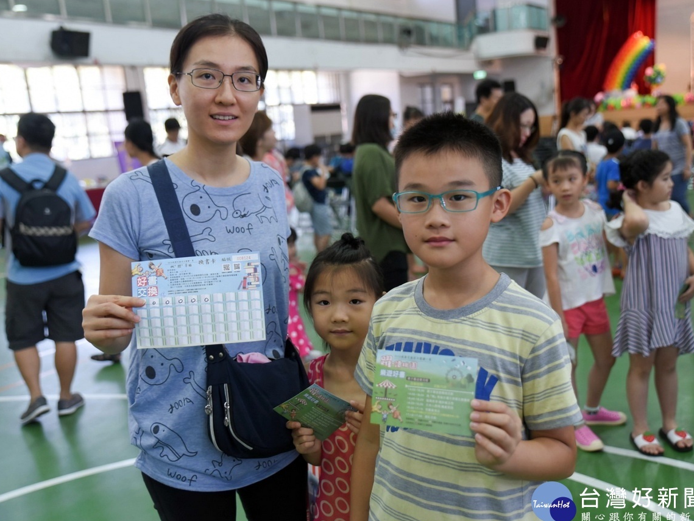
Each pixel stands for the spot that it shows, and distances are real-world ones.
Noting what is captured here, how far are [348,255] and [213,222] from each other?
0.58 meters

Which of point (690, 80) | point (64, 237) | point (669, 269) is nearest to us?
point (669, 269)

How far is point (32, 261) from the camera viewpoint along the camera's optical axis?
368 cm

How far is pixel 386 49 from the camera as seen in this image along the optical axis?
60.0 ft

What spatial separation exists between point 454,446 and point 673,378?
87.0 inches

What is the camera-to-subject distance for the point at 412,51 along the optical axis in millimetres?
19333

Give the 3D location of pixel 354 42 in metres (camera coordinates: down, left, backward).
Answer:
(-6.15, -0.21, -17.20)

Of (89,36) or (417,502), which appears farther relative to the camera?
(89,36)

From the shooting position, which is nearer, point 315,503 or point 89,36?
point 315,503

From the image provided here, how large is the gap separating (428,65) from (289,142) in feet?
18.0

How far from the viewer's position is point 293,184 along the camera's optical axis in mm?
9134

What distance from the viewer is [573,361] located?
9.94 feet

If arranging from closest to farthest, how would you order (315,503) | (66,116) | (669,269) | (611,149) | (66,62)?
(315,503) < (669,269) < (611,149) < (66,62) < (66,116)

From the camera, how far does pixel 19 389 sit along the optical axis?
458 cm

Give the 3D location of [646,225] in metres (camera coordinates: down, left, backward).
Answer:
(-0.16, -1.37, -2.78)

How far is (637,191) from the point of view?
289 cm

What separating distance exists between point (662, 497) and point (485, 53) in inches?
815

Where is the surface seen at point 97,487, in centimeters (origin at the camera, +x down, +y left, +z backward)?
(115, 126, -308)

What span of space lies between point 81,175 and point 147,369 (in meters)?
14.7

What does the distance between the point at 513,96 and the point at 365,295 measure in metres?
1.68

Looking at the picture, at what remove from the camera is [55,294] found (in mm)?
3791

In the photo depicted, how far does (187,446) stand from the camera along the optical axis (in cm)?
141

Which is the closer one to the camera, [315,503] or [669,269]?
[315,503]
